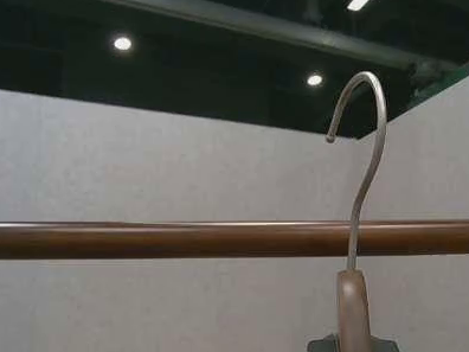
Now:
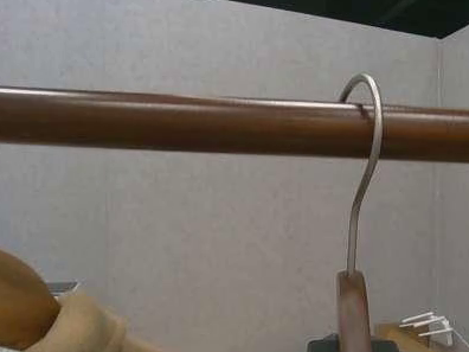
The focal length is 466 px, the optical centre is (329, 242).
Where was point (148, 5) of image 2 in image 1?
[84, 118]
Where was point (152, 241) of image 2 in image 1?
[80, 339]
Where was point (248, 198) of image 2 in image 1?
[180, 292]
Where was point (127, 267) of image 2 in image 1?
out of view
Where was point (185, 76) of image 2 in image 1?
[118, 180]
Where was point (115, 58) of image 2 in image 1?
[49, 166]
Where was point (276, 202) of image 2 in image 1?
[209, 294]
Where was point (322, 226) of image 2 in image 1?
[256, 316]
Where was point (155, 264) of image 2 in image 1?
out of view
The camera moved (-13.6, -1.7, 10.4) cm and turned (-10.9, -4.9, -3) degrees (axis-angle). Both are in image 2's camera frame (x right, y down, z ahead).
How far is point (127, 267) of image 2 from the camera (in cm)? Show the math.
In image 1: out of view, so can't triangulate
Estimated depth ≈ 188.6 cm
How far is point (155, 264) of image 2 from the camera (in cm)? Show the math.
In image 1: out of view, so can't triangulate
Estimated depth ≈ 192.5 cm
